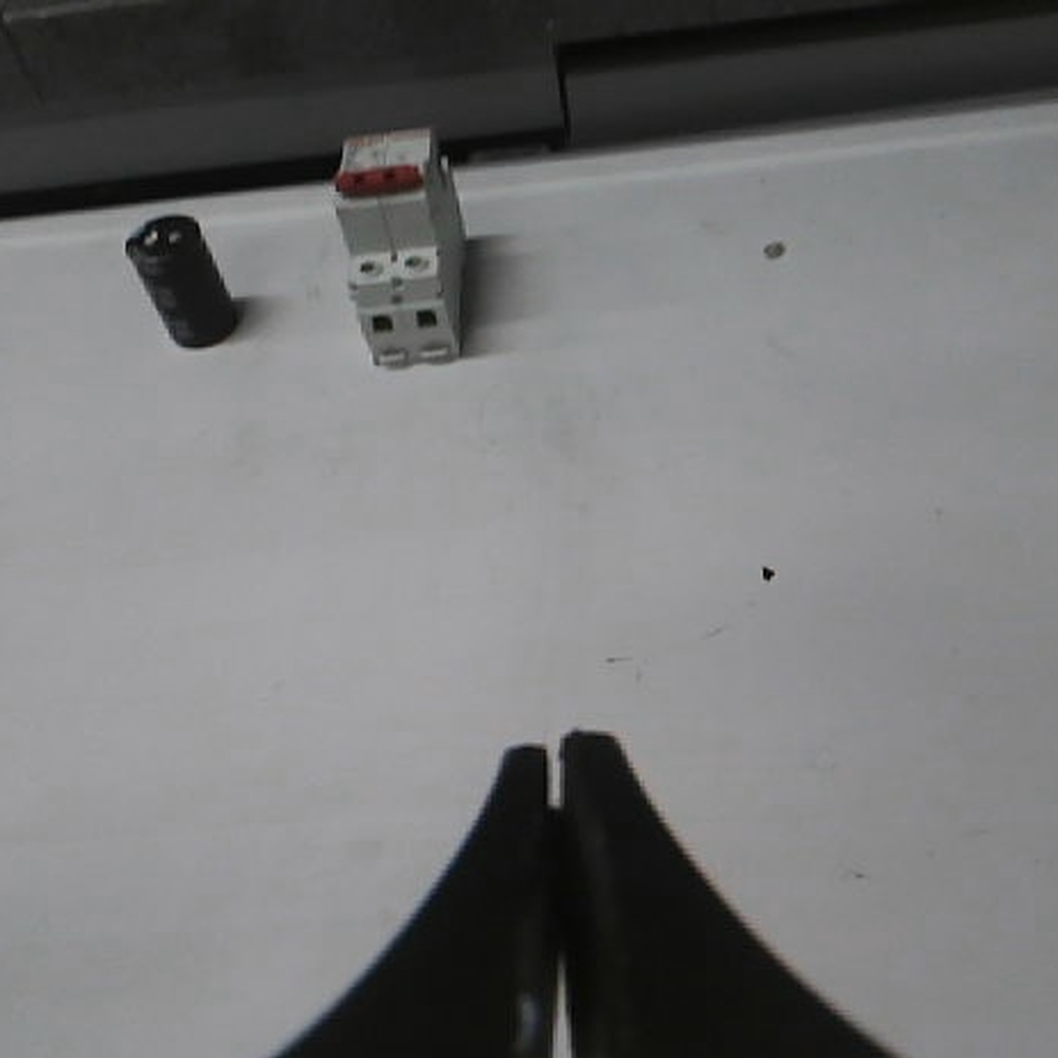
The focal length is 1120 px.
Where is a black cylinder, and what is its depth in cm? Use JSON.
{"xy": [172, 257], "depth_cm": 43.9}
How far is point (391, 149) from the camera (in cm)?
43.1
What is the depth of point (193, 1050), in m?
0.290
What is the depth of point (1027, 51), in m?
0.505
